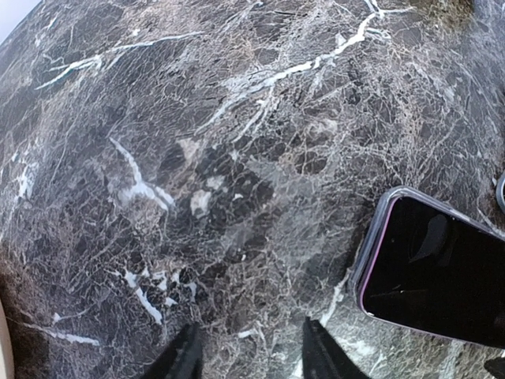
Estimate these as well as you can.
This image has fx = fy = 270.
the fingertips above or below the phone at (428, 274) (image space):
below
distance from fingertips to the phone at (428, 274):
10.6 centimeters
